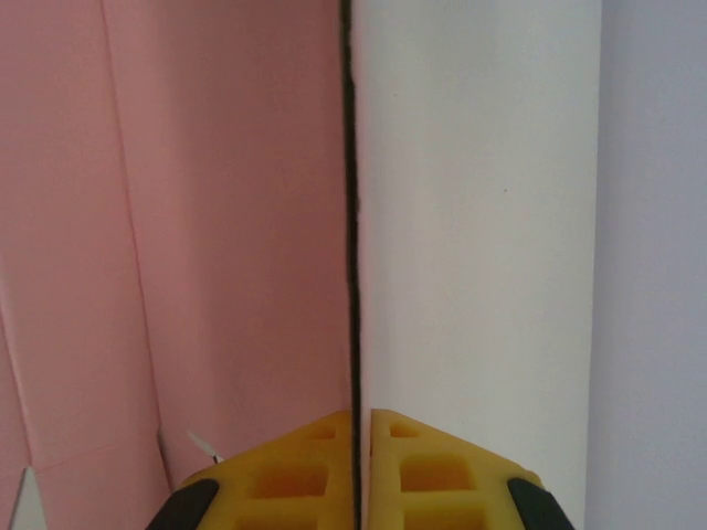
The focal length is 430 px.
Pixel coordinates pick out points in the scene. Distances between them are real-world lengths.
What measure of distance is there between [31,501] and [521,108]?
33.5 centimetres

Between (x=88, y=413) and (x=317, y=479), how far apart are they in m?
0.125

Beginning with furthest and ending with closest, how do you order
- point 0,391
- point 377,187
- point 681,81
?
point 681,81 > point 377,187 > point 0,391

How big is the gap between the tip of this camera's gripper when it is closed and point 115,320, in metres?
0.113

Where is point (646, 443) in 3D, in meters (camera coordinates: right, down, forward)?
(0.318, 0.195, 0.466)

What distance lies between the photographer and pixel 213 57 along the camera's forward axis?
0.157m

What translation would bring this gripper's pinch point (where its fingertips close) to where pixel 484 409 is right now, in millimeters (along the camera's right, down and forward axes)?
(91, 68, 214)

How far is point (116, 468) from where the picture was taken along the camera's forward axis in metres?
0.162

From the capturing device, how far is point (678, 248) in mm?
406

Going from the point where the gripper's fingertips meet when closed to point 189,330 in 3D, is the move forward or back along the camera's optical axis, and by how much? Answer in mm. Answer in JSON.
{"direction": "forward", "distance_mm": 77}

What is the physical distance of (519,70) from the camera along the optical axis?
294mm

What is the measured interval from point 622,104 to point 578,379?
0.272 meters

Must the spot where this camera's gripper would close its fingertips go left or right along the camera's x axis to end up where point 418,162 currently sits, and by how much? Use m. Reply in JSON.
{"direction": "right", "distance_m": 0.033}

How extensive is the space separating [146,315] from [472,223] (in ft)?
0.637

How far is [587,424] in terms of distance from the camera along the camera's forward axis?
45.6 cm

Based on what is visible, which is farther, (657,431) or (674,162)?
(657,431)

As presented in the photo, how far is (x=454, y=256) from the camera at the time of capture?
0.265 metres

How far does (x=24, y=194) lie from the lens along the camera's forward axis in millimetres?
135

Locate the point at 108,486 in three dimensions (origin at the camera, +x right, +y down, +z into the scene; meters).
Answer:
(-0.093, 0.084, 0.161)

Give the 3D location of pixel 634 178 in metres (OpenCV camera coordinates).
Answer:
(0.275, -0.085, 0.422)

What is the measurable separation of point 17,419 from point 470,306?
235 millimetres

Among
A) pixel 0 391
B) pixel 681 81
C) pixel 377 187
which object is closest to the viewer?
pixel 0 391

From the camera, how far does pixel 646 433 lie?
464 mm

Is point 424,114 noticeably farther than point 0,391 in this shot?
Yes

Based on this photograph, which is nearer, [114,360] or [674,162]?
[114,360]

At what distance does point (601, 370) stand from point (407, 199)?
1.285 ft

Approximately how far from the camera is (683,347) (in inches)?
16.54
